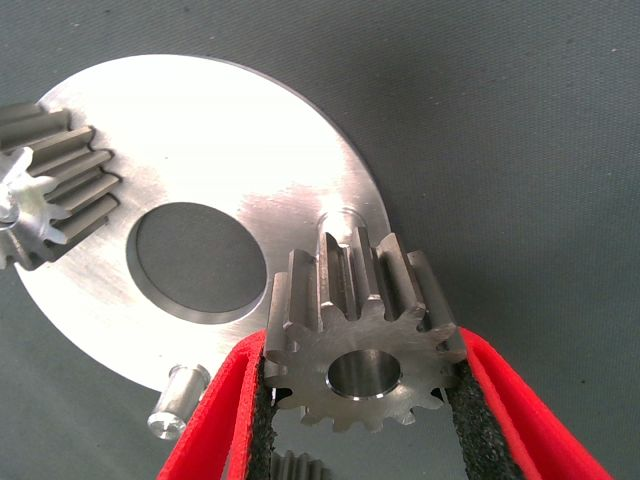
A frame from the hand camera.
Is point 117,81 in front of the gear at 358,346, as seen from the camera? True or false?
False.
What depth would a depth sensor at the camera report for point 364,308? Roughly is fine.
~0.07 metres.
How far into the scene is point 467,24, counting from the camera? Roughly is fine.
~0.10 metres.
